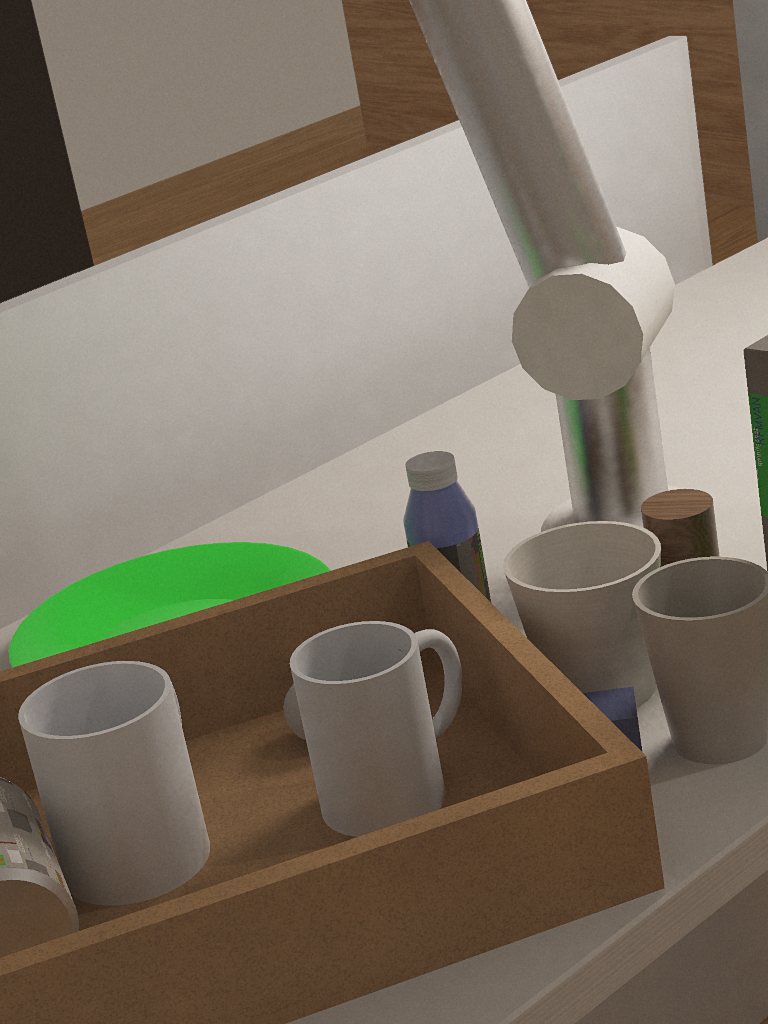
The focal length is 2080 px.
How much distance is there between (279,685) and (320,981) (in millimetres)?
294

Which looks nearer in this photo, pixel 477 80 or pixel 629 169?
pixel 477 80

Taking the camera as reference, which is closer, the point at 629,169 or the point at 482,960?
the point at 482,960

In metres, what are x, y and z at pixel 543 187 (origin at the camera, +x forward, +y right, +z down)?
(1.223, 0.094, -0.191)

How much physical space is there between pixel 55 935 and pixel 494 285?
3.067 ft

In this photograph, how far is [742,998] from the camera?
227.9 cm

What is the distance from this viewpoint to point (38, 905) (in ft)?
3.27

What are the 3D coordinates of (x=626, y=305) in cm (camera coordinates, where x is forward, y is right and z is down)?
(122.1, 14.2, -12.1)

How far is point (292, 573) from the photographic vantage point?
138.0 centimetres

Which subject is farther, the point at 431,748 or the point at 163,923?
the point at 431,748

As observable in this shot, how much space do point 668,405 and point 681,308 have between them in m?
0.22

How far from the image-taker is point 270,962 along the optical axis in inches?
37.48

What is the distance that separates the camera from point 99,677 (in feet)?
3.64

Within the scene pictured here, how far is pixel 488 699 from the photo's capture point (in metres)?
1.17

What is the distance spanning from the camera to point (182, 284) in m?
1.58

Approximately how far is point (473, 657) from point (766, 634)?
174 millimetres

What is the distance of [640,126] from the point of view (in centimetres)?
190.0
